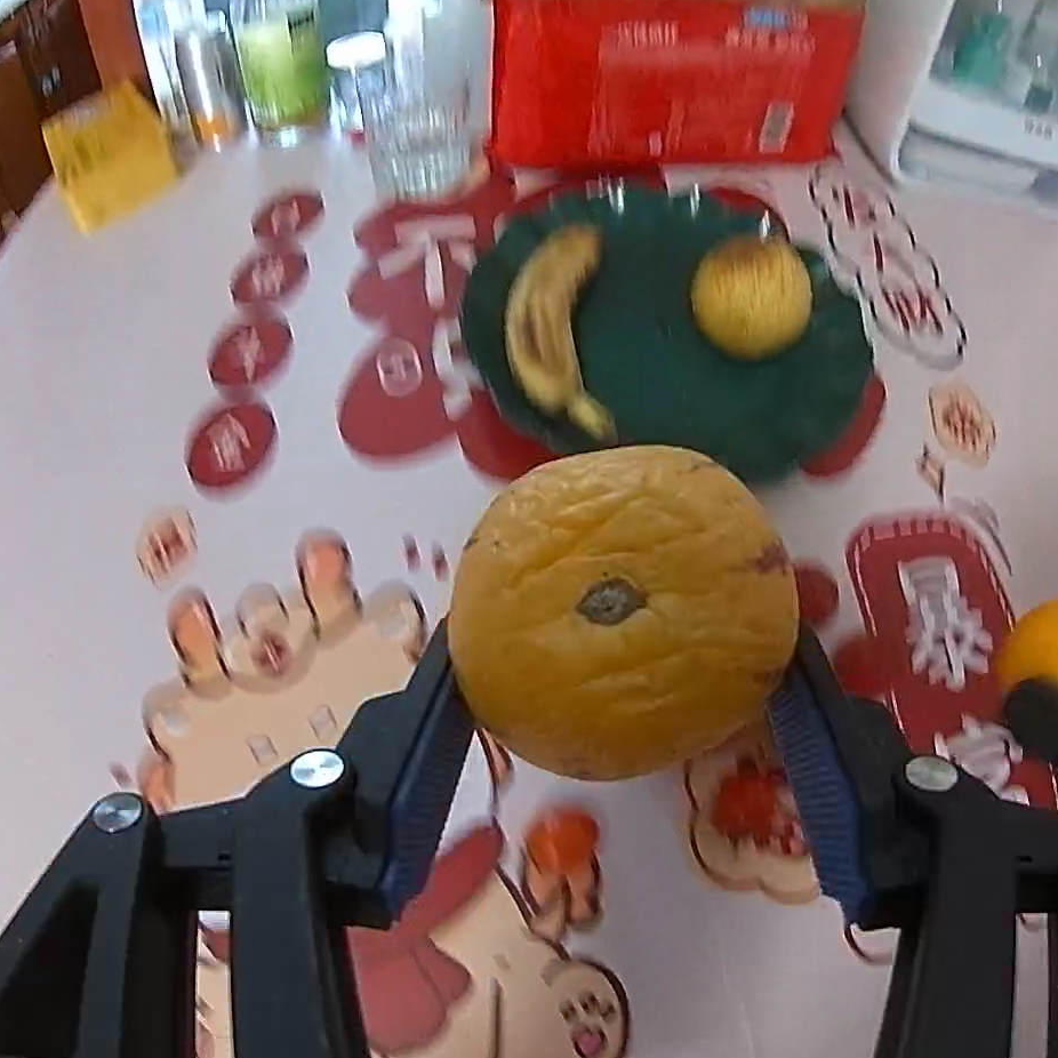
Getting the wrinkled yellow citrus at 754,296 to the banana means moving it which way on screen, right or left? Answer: Left.
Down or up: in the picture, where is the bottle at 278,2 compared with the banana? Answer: Up.
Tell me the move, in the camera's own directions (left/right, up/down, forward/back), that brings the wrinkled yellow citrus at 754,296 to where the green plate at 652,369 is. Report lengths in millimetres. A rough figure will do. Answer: 52 millimeters to the left, then 36 millimeters down, then 26 millimeters forward.
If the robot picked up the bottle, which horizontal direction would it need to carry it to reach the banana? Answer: Right.
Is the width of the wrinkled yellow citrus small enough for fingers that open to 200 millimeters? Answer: Yes.
